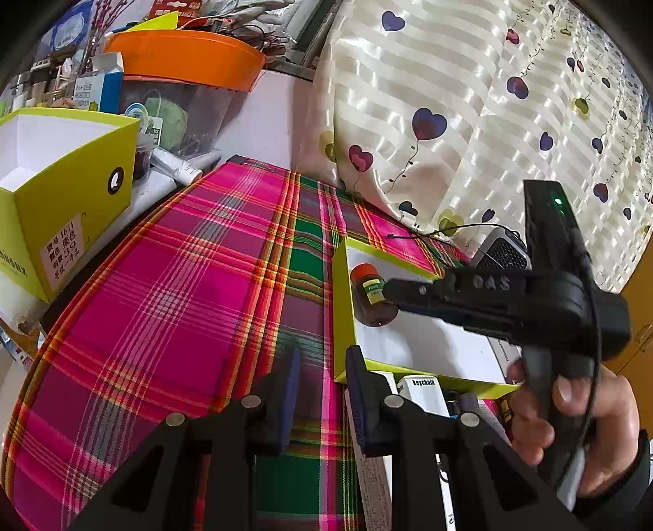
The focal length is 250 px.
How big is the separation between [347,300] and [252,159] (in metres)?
0.406

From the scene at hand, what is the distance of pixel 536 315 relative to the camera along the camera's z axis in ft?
0.291

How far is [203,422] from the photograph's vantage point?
0.065 meters

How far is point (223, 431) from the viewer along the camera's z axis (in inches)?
2.31

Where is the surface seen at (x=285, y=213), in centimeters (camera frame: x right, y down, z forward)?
(-5.5, -7.0, 33.1)

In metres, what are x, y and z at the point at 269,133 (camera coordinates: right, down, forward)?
(-0.115, -0.274, 0.463)

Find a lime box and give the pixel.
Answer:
[59, 212]

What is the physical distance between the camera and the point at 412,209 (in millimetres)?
532

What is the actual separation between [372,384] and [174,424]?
73 mm

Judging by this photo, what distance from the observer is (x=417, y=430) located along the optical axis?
60mm

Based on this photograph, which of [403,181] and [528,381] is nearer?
[528,381]

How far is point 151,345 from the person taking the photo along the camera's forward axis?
0.122 meters

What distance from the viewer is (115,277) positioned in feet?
0.464

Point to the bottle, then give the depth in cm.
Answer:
[368, 292], 20.8 cm

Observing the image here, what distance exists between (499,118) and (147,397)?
70.6 cm

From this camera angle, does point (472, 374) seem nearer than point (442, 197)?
Yes

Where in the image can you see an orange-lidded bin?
(183, 52)

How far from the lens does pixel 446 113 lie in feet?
1.147

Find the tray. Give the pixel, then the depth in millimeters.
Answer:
(341, 311), 198 millimeters

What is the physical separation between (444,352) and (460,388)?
0.065 m

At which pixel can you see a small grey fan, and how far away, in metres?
[503, 253], 0.434 metres

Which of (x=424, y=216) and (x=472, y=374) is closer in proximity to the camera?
(x=472, y=374)
